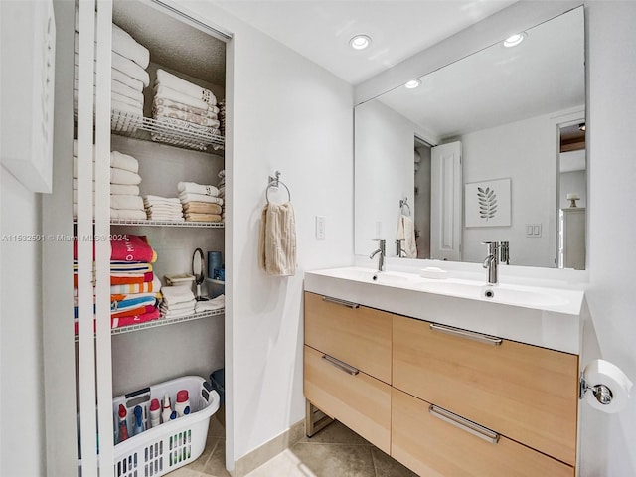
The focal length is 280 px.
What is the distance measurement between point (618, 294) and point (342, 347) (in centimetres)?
114

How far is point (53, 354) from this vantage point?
522 mm

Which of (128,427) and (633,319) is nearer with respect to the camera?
(633,319)

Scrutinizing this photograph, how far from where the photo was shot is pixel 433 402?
3.52 feet

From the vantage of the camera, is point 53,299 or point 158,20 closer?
point 53,299

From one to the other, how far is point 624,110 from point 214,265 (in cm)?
201

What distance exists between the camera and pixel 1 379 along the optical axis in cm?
35

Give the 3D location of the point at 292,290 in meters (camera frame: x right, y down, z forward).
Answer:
(-0.15, 0.30, 1.62)

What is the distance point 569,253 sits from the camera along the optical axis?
122 centimetres

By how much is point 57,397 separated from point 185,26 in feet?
5.00

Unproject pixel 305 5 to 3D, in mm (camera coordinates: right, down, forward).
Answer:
(-58, -1094, 1316)

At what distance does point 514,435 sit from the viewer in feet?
2.92

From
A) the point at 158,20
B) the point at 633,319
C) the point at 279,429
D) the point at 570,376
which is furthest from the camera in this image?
the point at 279,429

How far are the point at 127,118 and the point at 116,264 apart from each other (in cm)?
65

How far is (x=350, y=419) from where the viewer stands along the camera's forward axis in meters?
1.40

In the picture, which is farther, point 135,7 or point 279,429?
point 279,429

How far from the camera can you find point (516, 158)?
1.39 meters

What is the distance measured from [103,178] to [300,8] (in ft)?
4.26

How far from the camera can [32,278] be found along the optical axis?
0.47m

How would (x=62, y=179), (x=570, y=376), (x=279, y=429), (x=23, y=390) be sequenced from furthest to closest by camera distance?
(x=279, y=429) > (x=570, y=376) > (x=62, y=179) > (x=23, y=390)

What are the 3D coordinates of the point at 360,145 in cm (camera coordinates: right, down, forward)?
(30, -67, 201)

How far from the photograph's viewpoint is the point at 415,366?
1.12m

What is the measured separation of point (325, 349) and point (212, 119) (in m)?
1.38
